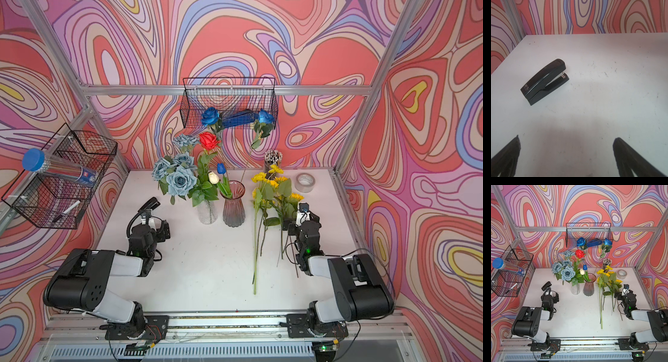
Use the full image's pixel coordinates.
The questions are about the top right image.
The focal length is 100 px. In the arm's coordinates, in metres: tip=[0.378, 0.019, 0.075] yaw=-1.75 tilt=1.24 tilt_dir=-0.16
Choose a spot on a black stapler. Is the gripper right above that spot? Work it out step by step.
Black stapler: pixel (545, 81)
Going straight down, the gripper lands at: (569, 158)
Gap right in the picture ~ -0.043 m
Gap up in the picture ~ 0.111 m
Picture right, in the arm's axes = (cos(yaw), sin(yaw)) = (cos(-1.75), sin(-1.75)) = (-0.178, -0.984)
Picture up, in the arm's axes = (-sin(yaw), cos(yaw)) = (0.984, -0.178)
Move = gap right * picture right + gap up * picture up = -0.043 * (-0.178, -0.984) + 0.111 * (0.984, -0.178) = (0.117, 0.023) m
New position = tip + move = (0.378, 0.019) + (0.117, 0.023) = (0.495, 0.042) m
Distance to move = sqrt(0.117**2 + 0.023**2) = 0.119 m
Lined up (within 0.02 m)? 0.119 >= 0.02, so no
